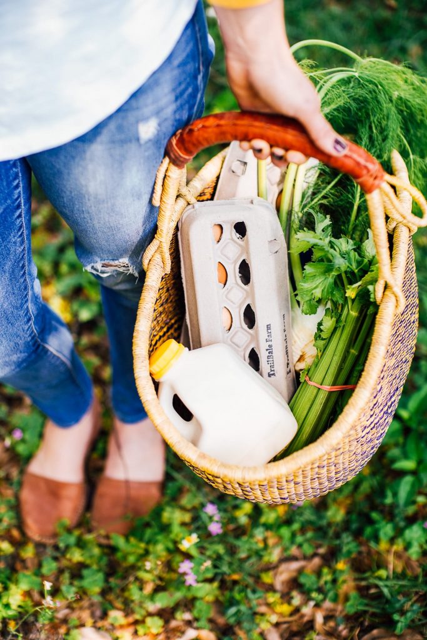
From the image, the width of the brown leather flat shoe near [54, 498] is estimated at 10.5 centimetres.
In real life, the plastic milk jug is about 17.9 centimetres long.
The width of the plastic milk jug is 10.6 centimetres.
